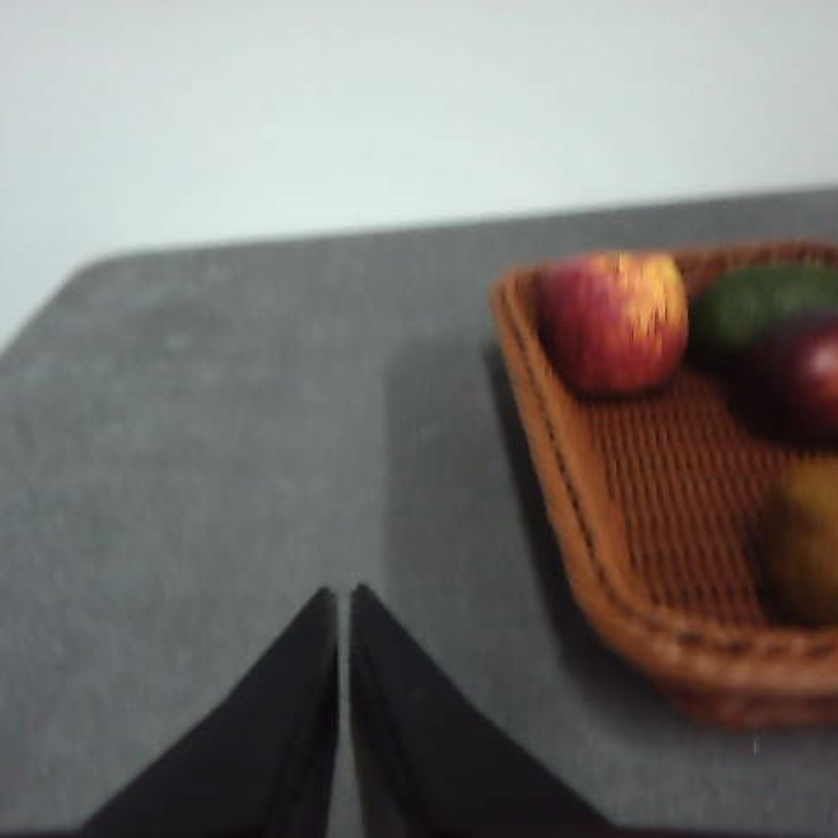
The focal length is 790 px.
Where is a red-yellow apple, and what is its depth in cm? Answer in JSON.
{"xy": [617, 322], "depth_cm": 37.3}
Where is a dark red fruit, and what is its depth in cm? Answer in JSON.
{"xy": [826, 376], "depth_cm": 32.5}
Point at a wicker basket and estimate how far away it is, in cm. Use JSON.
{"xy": [594, 505], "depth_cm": 26.1}
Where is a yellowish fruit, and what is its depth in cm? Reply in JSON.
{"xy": [830, 535], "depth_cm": 25.4}
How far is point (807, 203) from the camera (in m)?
0.66
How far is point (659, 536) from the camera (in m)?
0.32
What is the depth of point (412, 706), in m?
0.09
